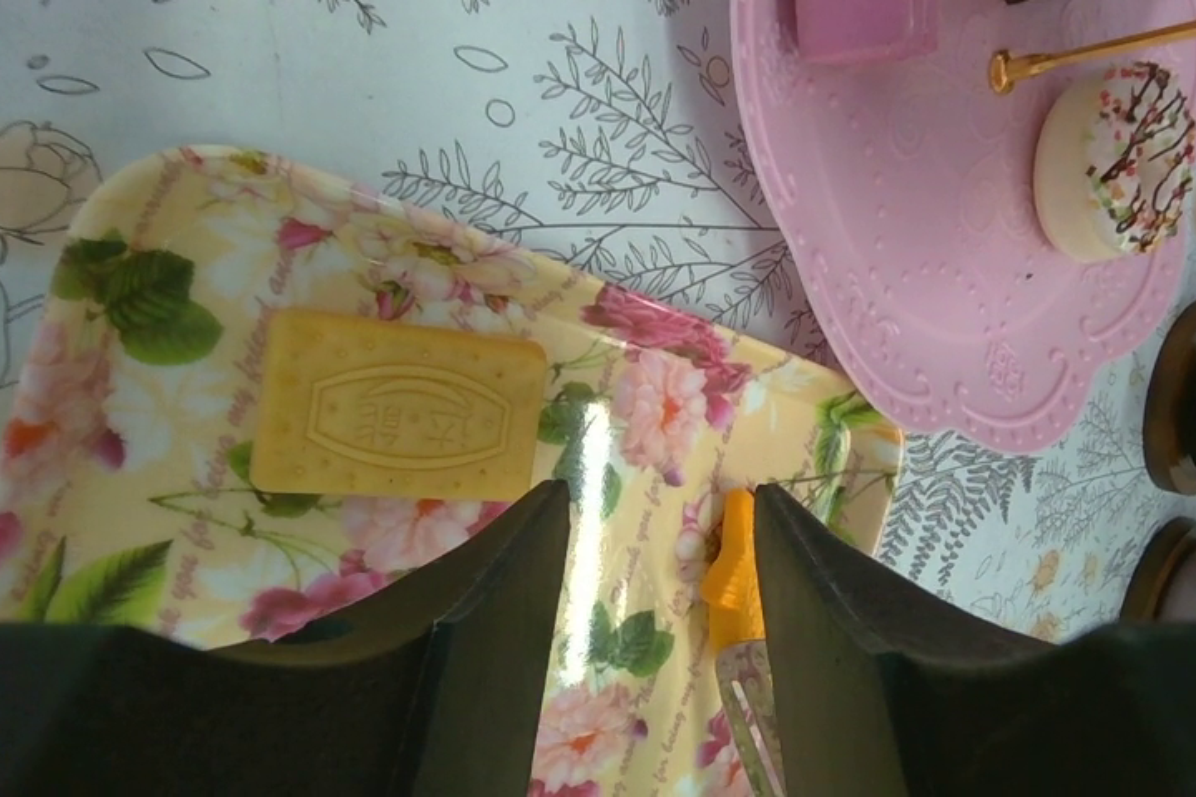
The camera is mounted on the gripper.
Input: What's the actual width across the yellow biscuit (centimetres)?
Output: approx. 3.5 cm
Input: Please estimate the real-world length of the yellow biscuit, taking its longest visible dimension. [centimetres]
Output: approx. 5.4 cm
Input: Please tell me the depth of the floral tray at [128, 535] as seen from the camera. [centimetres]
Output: approx. 12.9 cm
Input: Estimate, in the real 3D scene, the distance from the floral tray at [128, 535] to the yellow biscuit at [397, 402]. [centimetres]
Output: approx. 5.2 cm
